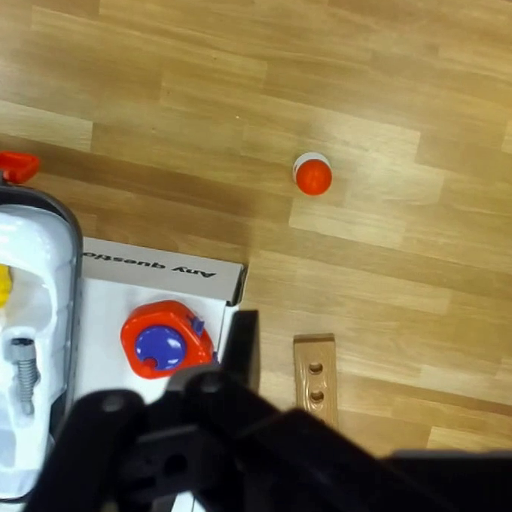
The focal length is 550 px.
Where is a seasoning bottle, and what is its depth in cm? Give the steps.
Pixel: (313, 173)
Edge pixels: (293, 173), (332, 173)
Size in the image = 332 − 293 = 39 px
Physical size ≈ 3.1 cm
Depth = focal length × physical size ÷ size in the image = 550 × 3.1 ÷ 39 = 43.7 cm
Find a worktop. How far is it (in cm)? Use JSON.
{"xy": [498, 232], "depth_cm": 51.5}
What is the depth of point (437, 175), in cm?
49.9
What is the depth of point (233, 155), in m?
0.490
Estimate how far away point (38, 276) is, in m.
0.385
